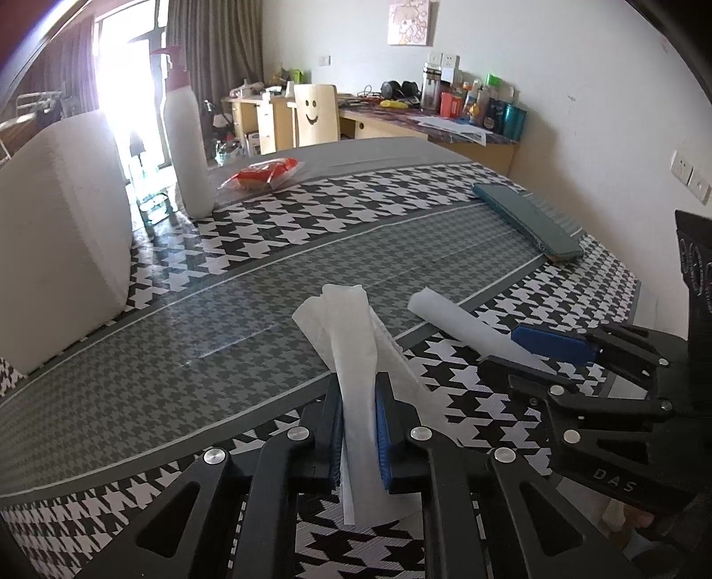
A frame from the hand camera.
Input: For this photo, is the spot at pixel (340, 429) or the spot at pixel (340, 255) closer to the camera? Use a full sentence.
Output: In the depth comparison of the spot at pixel (340, 429) and the spot at pixel (340, 255), the closer one is the spot at pixel (340, 429).
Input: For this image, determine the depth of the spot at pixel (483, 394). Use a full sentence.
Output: From the viewpoint of this photo, the spot at pixel (483, 394) is 14.1 cm away.
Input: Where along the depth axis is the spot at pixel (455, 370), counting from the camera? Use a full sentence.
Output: The z-distance from the camera to the spot at pixel (455, 370) is 15.2 cm.
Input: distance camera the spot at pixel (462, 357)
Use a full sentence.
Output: Judging by eye, the spot at pixel (462, 357) is 15.8 cm from the camera.
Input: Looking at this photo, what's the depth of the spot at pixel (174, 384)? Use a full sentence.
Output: The spot at pixel (174, 384) sits 13.3 cm from the camera.
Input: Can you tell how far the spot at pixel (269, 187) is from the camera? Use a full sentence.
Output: The range from the camera to the spot at pixel (269, 187) is 29.0 cm.
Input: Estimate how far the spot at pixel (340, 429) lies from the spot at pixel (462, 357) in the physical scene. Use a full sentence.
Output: In the real scene, the spot at pixel (462, 357) and the spot at pixel (340, 429) are separated by 9.8 cm, point to point.
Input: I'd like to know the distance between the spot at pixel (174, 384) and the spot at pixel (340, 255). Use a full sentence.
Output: Taking depth into account, the spot at pixel (174, 384) and the spot at pixel (340, 255) are 15.3 cm apart.
